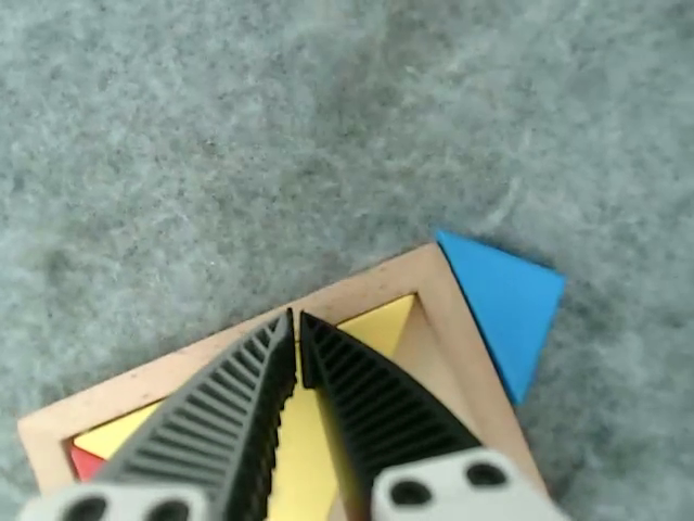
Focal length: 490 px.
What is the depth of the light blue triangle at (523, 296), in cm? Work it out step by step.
Real size ≈ 2.2 cm
Opposite edges: (475, 319), (563, 278)
Size in the image = sqrt((563 - 475)^2 + (319 - 278)^2) = 97 px
Depth = focal length * real size / size in the image = 490 * 2.2 / 97 = 11.1 cm
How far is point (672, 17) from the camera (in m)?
0.112
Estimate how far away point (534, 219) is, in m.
0.116
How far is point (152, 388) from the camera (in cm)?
12.8
